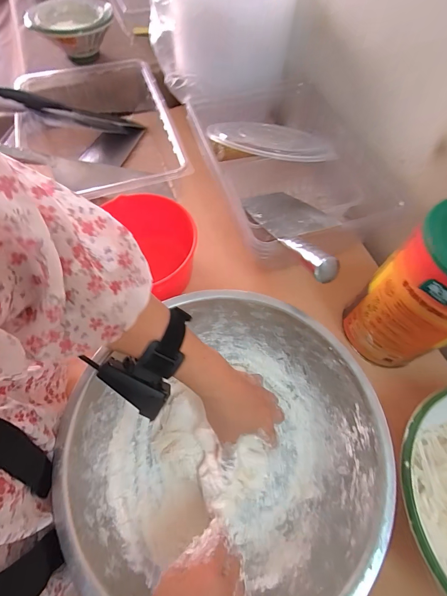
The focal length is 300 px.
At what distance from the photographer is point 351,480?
1.099 feet

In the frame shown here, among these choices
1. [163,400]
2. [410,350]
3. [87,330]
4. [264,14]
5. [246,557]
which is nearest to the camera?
[87,330]

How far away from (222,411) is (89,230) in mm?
211

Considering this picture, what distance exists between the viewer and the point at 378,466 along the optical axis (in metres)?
0.31

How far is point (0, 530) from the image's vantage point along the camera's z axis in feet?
0.70

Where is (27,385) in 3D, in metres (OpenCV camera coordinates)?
(-0.205, 0.091, 0.309)

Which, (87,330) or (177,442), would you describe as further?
(177,442)

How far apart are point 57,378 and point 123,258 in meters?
0.22

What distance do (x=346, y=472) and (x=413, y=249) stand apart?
0.26 m

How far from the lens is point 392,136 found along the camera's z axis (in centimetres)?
48.7

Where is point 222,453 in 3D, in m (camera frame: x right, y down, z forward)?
(-0.001, 0.170, 0.324)

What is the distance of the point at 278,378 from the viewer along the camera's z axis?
0.44 metres

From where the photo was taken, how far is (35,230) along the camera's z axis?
0.18 meters

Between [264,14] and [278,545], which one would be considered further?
[264,14]

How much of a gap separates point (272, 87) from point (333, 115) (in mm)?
139

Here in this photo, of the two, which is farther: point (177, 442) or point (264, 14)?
point (264, 14)

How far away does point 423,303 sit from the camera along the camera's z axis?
0.32 meters

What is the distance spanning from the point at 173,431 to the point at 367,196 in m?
0.49

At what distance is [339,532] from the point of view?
310 millimetres

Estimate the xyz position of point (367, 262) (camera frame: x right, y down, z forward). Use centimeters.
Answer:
(26.1, -6.5, 53.7)

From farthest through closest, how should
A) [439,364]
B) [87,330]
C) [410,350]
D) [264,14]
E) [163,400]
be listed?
[264,14]
[439,364]
[410,350]
[163,400]
[87,330]

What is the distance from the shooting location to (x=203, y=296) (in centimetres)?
39.4

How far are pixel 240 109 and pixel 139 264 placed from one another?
0.53 meters
